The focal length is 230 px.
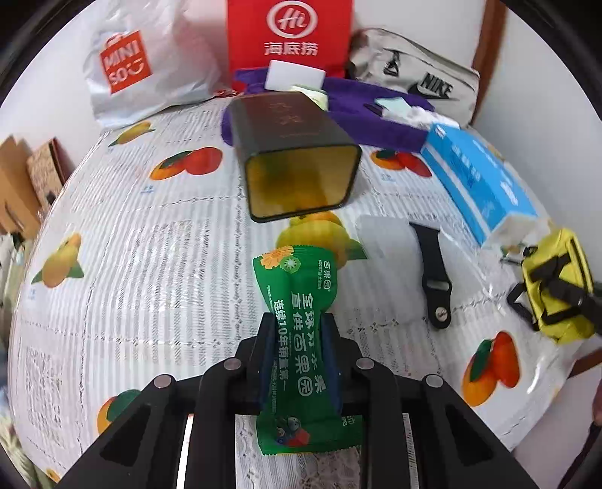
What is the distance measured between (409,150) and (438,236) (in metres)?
0.15

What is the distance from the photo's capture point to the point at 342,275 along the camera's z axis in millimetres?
153

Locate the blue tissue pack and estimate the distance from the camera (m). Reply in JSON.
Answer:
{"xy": [481, 187], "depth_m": 0.165}

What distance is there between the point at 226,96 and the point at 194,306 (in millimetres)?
390

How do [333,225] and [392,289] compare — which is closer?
[392,289]

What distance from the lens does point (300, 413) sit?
92 mm

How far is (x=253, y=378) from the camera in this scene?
72 millimetres

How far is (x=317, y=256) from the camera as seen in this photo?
14.0 cm

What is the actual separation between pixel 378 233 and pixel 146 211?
203mm

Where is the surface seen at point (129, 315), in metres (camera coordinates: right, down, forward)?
(-0.114, 0.037, 0.124)

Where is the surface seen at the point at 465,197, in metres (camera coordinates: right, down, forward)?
(0.179, -0.068, 0.191)

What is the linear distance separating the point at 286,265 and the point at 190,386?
85 millimetres

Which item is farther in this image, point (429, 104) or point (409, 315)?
point (429, 104)

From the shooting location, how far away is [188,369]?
0.11 meters

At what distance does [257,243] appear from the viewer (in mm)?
163

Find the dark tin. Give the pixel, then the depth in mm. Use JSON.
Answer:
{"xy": [297, 165], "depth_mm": 138}

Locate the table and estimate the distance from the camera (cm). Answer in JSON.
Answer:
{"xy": [150, 263], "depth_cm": 14.7}

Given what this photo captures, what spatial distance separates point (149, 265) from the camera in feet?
0.48

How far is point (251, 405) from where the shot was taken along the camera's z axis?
0.06 metres

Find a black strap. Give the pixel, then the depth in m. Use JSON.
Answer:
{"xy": [432, 278], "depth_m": 0.152}

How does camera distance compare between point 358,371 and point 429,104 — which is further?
point 429,104

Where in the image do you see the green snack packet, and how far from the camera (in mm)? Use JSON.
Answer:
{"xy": [298, 338], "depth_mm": 113}
